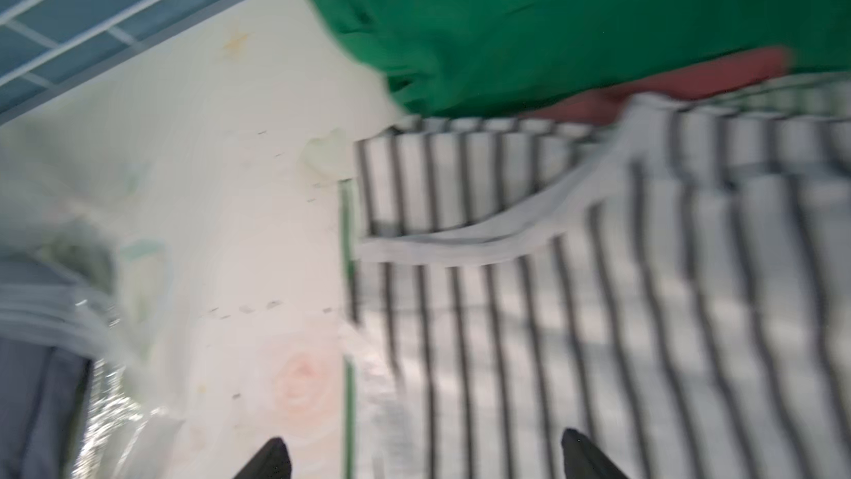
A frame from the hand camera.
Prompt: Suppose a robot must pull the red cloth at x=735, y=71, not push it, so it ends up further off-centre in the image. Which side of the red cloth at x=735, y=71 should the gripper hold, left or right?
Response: right

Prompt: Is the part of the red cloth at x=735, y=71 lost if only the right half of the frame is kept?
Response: no

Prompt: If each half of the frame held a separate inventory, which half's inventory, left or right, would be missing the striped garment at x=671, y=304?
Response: left

